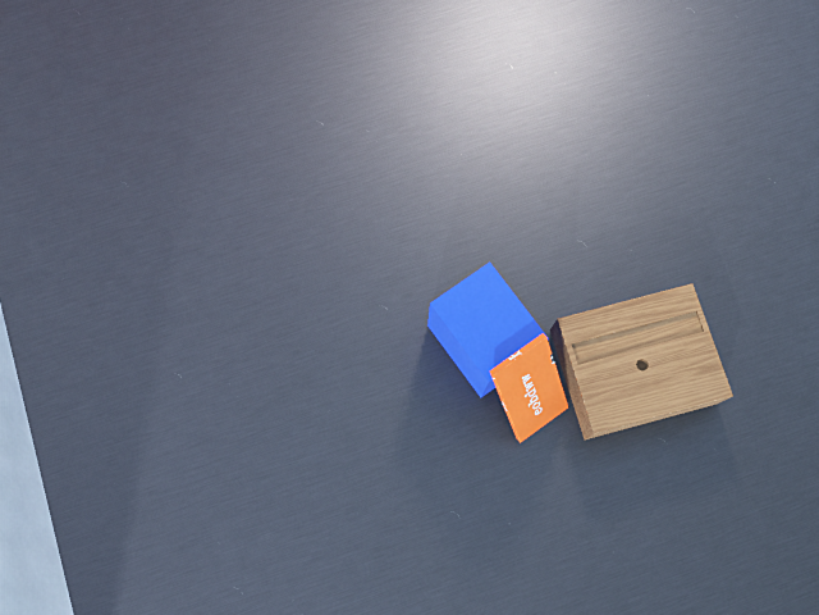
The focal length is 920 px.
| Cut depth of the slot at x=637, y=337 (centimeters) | 0.3 |
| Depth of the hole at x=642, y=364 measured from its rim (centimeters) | 0.7 |
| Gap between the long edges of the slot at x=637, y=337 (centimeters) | 2.0 |
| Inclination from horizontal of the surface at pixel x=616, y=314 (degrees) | 0 |
